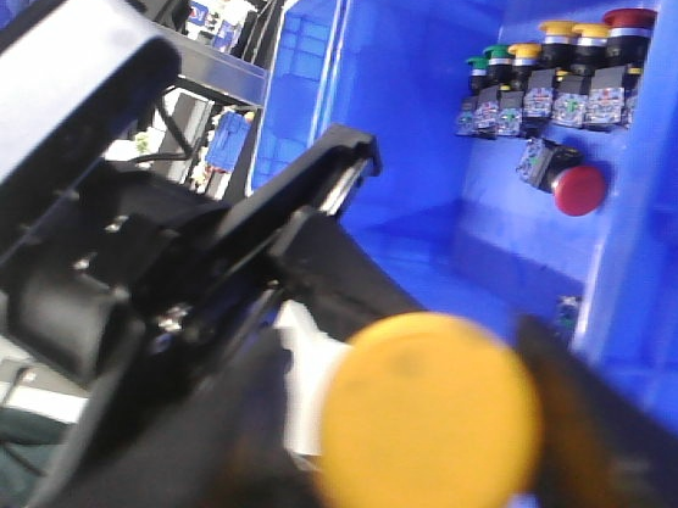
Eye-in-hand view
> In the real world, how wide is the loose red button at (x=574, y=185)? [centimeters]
Around 3.9 centimeters across.
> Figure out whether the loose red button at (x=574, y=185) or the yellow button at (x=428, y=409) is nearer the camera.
The nearer one is the yellow button.
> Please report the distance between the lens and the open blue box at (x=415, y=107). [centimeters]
59.5 centimeters.
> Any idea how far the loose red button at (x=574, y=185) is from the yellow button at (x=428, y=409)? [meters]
Looks like 0.356 meters.
